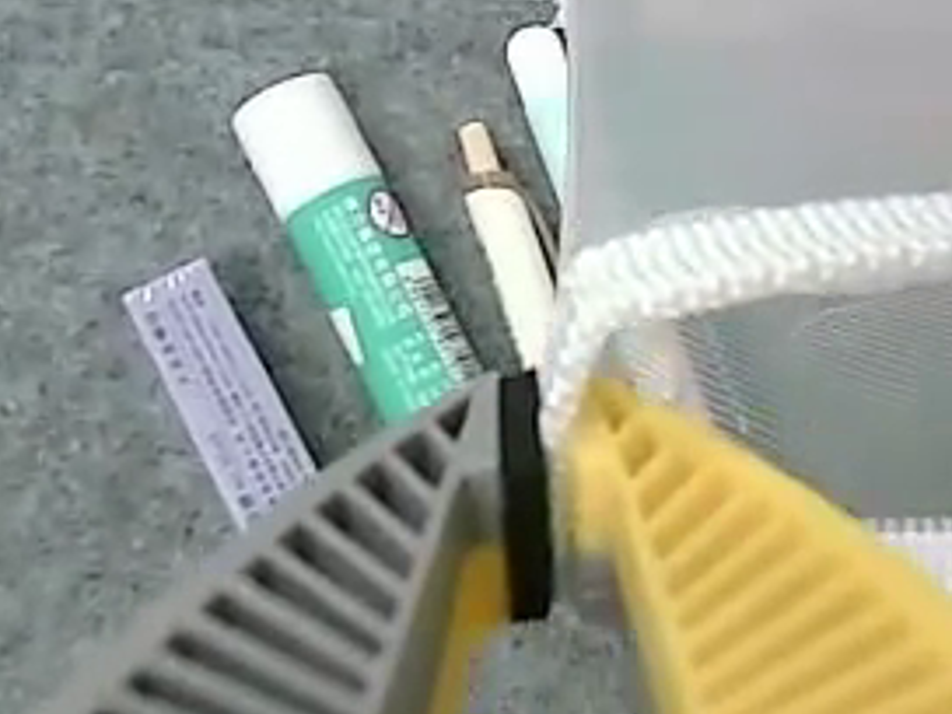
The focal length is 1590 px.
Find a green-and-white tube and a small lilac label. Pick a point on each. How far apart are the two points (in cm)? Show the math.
Green-and-white tube: at (376, 260), depth ≈ 27.4 cm
Small lilac label: at (222, 393), depth ≈ 26.5 cm
Offset across the image ≈ 3.2 cm
Depth offset = 27.4 − 26.5 = 0.9 cm
Straight-line distance = √(offset across the image² + depth offset²) = √(3.2² + 0.9²) = 3.3 cm
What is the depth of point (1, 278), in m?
0.277
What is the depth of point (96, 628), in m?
0.264
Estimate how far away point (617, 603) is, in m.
0.112
